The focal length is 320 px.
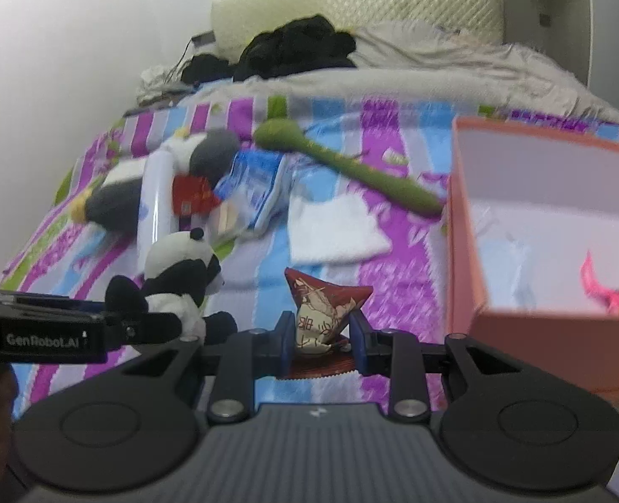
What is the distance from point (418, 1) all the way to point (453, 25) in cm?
25.2

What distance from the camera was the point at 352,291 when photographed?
0.166 metres

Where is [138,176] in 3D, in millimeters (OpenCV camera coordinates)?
(-275, -119, 439)

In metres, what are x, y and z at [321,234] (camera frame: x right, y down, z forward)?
(0.015, -0.020, 0.375)

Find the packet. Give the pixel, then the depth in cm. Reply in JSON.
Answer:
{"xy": [323, 311], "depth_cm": 15.4}

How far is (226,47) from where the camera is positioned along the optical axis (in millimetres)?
1680

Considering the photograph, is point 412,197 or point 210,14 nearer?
point 412,197

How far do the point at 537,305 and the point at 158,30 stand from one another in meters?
2.509

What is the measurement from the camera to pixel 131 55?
4.700ft

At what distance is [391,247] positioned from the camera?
1.176ft

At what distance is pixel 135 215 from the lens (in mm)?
441

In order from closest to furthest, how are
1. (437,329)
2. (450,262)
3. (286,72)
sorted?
1. (437,329)
2. (450,262)
3. (286,72)

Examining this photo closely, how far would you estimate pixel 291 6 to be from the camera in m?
1.462

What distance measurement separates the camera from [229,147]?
1.640 ft

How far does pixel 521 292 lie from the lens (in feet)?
0.877

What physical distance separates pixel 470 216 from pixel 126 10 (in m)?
2.225

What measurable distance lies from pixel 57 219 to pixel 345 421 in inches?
34.84

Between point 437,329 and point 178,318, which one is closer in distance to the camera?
point 178,318
